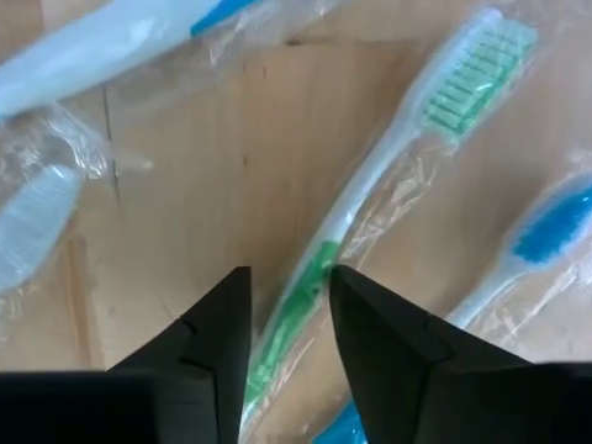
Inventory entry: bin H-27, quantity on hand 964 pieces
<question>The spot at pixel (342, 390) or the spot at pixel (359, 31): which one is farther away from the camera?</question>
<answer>spot at pixel (342, 390)</answer>
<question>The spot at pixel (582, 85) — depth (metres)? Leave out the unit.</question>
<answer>0.114</answer>
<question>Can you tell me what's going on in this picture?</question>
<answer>A black two-fingered gripper is positioned over a green and white toothbrush in a clear wrapper, with other wrapped blue and white toothbrushes around it on a wooden surface.</answer>
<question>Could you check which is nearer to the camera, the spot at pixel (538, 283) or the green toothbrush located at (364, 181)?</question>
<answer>green toothbrush located at (364, 181)</answer>
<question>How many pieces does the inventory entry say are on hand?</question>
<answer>964 pieces</answer>
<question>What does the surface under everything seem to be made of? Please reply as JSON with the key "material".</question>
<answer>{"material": "wood"}</answer>
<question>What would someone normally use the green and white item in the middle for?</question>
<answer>It is normally used for brushing teeth.</answer>
